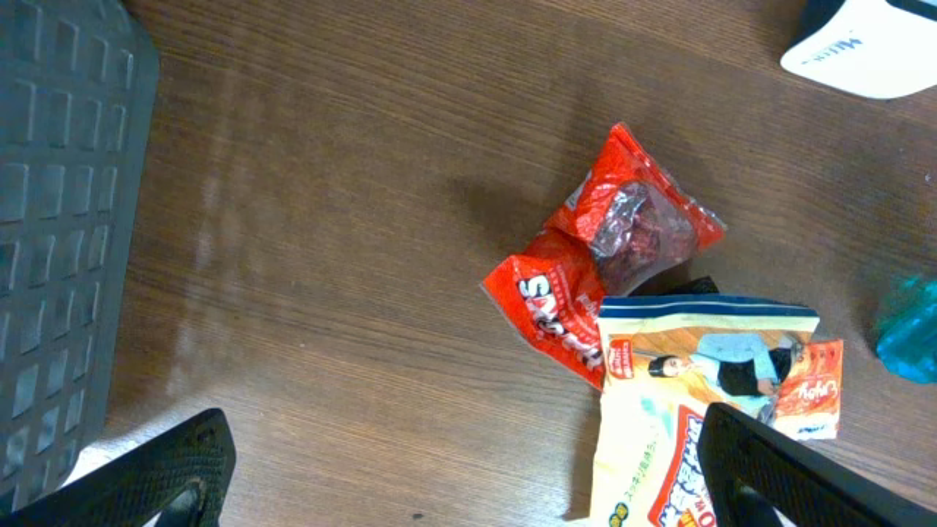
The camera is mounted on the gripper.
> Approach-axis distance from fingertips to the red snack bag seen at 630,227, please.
21.7 centimeters.
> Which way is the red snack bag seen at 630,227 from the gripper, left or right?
Right.
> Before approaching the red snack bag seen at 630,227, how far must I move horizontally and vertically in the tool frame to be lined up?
Right by 10.5 centimeters; down by 4.2 centimeters.
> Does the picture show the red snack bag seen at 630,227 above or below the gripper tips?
Above.
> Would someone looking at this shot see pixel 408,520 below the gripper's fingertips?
Yes.
